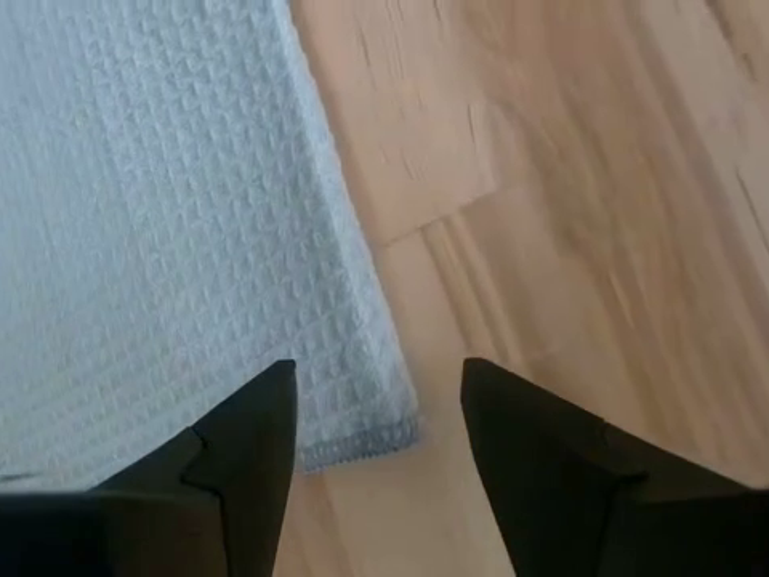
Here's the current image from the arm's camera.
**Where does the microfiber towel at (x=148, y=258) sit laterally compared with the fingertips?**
74 mm to the left

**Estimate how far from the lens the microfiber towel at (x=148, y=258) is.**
169 mm

